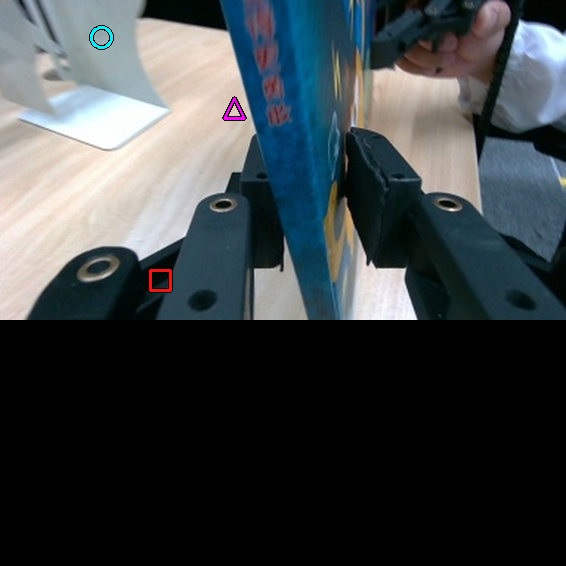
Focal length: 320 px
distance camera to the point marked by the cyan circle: 348 millimeters
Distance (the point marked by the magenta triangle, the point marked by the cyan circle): 157 millimeters
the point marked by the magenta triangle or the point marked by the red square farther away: the point marked by the magenta triangle
